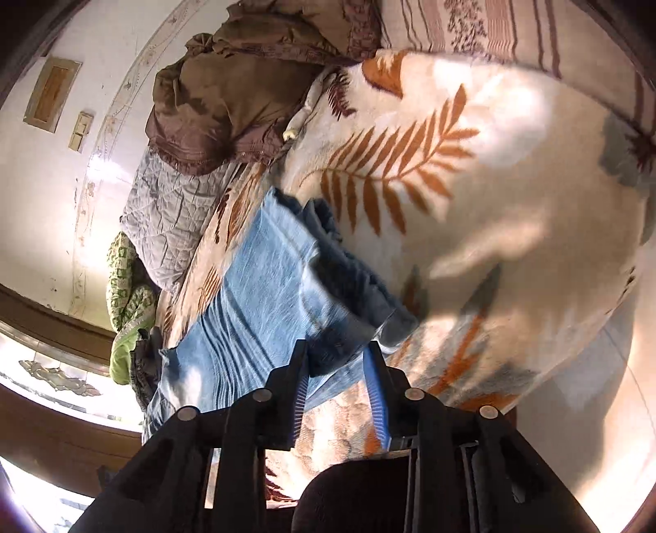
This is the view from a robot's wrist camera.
Is it the case that the spot at pixel (356, 253) is closer to the camera than the spot at pixel (312, 144)? Return a boolean.
Answer:
true
Is it the case that the spot at pixel (223, 231) is closer to the camera than the spot at pixel (187, 156)? Return a boolean.
Answer:
false
Is it the case that the spot at pixel (436, 252) is closer to the camera than the spot at pixel (363, 176)? Return a boolean.
Answer:
true
i need the depth for the spot at pixel (473, 343)
(Unit: centimeters) No need to be exact.
Answer:
It's 11 cm away.
Distance of the spot at pixel (436, 252) relative to the spot at pixel (187, 156) in centimeters? No need to be exact.
Answer:
I get 44 cm.
Let me check the distance from the spot at pixel (356, 253) to the spot at pixel (223, 231). (Unit: centimeters) No need to be exact.
Answer:
Roughly 38 cm.
